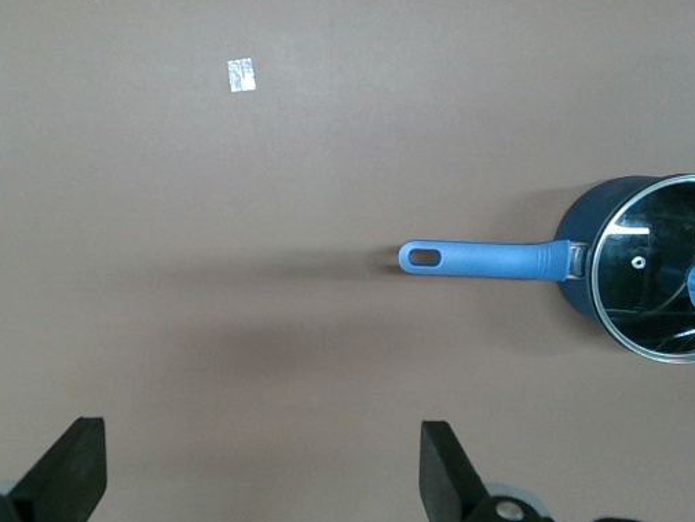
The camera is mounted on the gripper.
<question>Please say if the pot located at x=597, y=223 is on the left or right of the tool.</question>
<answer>right</answer>
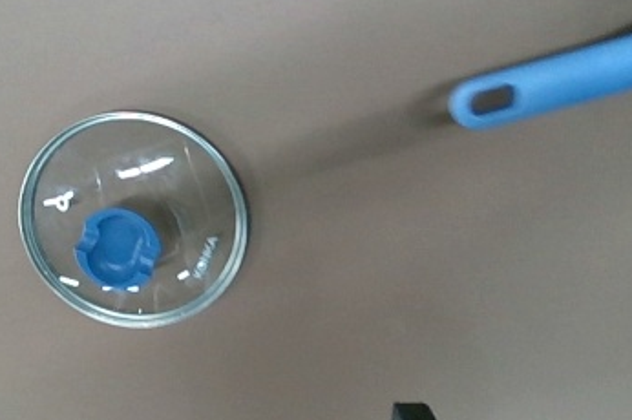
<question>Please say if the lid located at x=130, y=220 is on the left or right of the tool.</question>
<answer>left</answer>
